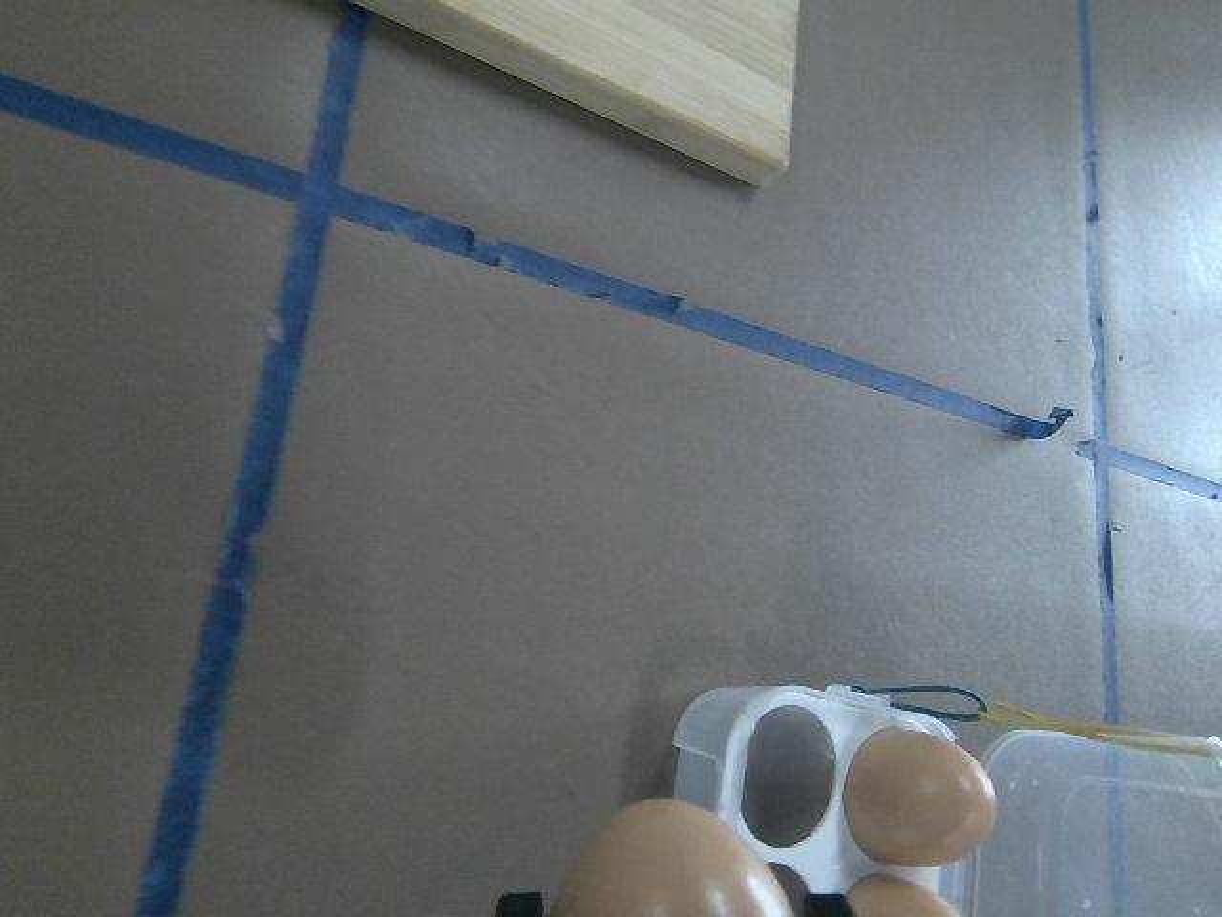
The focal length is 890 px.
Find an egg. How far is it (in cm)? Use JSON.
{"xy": [919, 793], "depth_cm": 28.2}
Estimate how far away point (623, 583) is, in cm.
29.5
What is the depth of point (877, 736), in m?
0.298
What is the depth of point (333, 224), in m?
0.262
